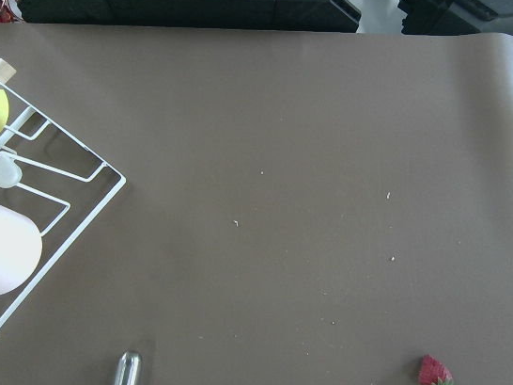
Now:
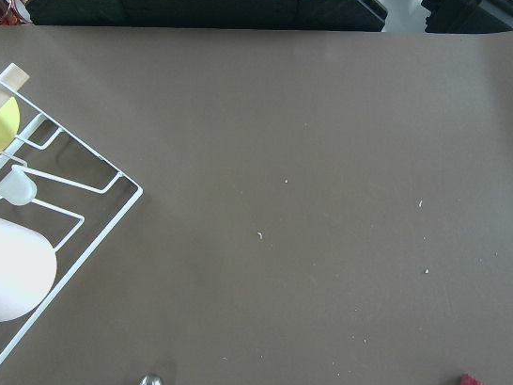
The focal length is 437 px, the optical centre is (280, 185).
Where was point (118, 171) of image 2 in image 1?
[103, 161]
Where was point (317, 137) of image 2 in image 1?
[291, 132]
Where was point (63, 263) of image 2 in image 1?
[48, 247]
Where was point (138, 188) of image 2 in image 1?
[121, 178]
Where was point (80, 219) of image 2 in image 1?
[66, 206]
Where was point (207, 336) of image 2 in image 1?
[184, 316]
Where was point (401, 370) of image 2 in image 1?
[366, 350]
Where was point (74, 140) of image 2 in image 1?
[61, 132]
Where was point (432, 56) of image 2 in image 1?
[403, 56]
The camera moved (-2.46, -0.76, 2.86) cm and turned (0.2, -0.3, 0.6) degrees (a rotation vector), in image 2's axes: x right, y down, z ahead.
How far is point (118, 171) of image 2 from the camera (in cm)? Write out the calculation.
Match in image 1: (103, 161)
Lens distortion: small
Without the rotation = (103, 161) rotated by (-0.2, 0.3, -0.6) degrees = (105, 164)
Shift in x = 105 - 118 = -13 px
Pixels from centre = 105 - 280 = -175 px
Depth = (focal length * move right - pixels from centre * move ahead) / shift = (437 * (-2.46) - (-175) * 2.86) / (-13) = (-1075.02 - (-500.5)) / (-13) = -574.52 / (-13) = 44.2 cm
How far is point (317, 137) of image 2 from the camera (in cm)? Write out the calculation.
Match in image 1: (291, 132)
Lens distortion: small
Without the rotation = (291, 132) rotated by (-0.2, 0.3, -0.6) degrees = (293, 133)
Shift in x = 293 - 317 = -24 px
Pixels from centre = 293 - 280 = 13 px
Depth = (focal length * move right - pixels from centre * move ahead) / shift = (437 * (-2.46) - 13 * 2.86) / (-24) = (-1075.02 - 37.18) / (-24) = -1112.2 / (-24) = 46.3 cm
